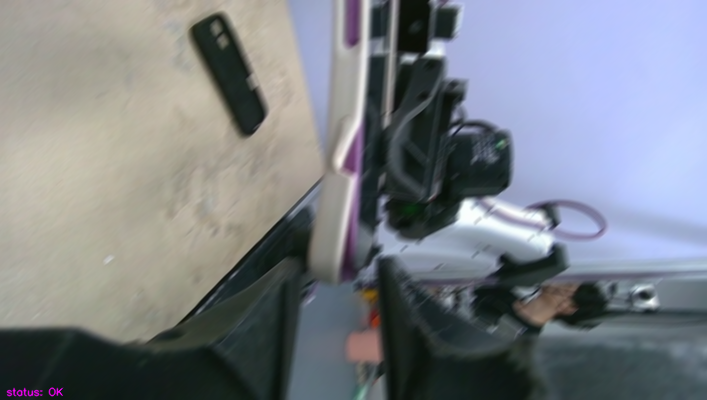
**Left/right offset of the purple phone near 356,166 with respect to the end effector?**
Right by 0.7 centimetres

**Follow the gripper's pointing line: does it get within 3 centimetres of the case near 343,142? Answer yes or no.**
No

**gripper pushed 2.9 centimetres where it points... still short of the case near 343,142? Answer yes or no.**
No

